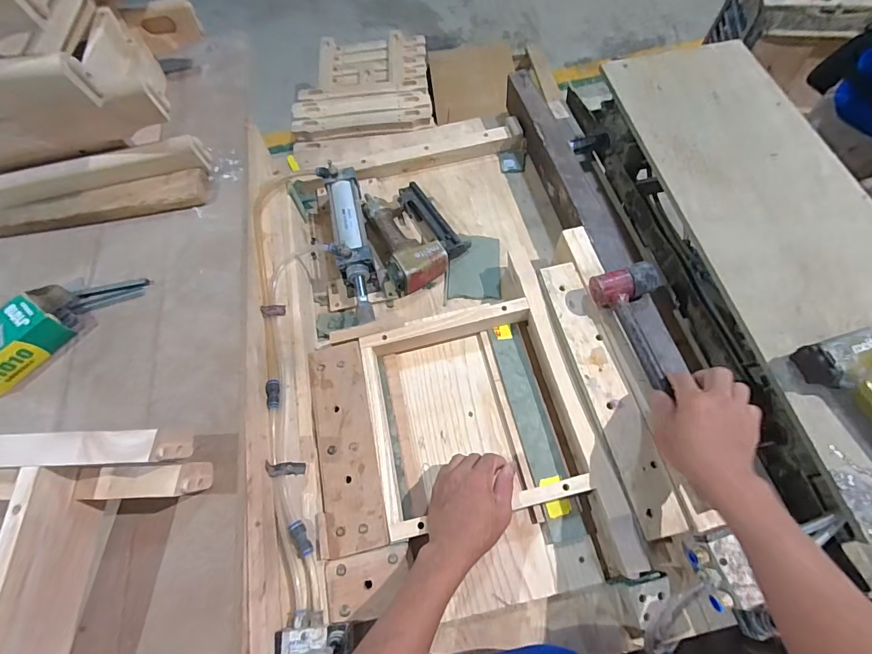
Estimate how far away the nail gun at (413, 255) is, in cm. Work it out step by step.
Edge pixels: (368, 194), (407, 295)
True span ≈ 20.3 cm
Apparent span = √((407 - 368)² + (295 - 194)²) = 108 px
Focal length ≈ 420 px
Distance from the camera = focal length · true span / apparent span = 420 · 20.3 / 108 = 78.9 cm
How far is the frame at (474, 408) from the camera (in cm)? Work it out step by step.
Edge pixels: (377, 461), (584, 409)
True span ≈ 31.4 cm
Apparent span = √((584 - 377)² + (461 - 409)²) = 213 px
Distance from the camera = focal length · true span / apparent span = 420 · 31.4 / 213 = 61.9 cm
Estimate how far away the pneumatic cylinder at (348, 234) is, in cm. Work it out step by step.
Edge pixels: (332, 164), (366, 323)
True span ≈ 29.1 cm
Apparent span = √((366 - 332)² + (323 - 164)²) = 163 px
Distance from the camera = focal length · true span / apparent span = 420 · 29.1 / 163 = 75.0 cm
